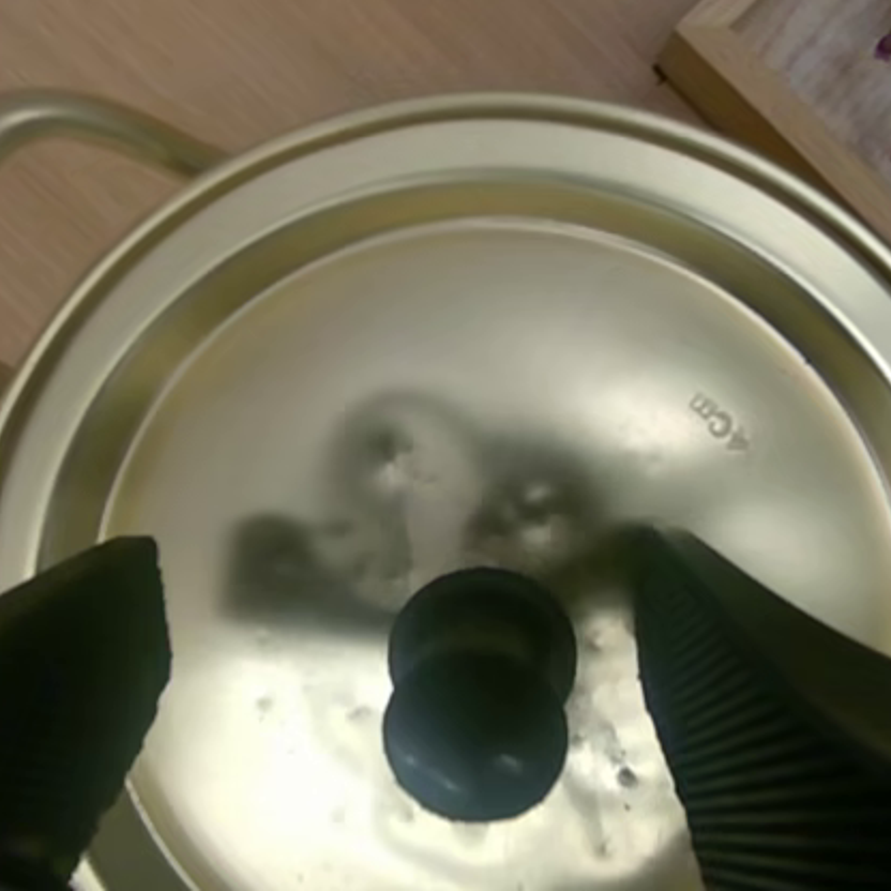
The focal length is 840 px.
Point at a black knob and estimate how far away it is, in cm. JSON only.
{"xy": [485, 645], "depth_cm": 10.8}
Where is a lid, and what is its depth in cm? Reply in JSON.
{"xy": [427, 339], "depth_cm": 13.1}
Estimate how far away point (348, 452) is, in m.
0.131
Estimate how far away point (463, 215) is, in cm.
13.0
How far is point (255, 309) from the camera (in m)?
0.133
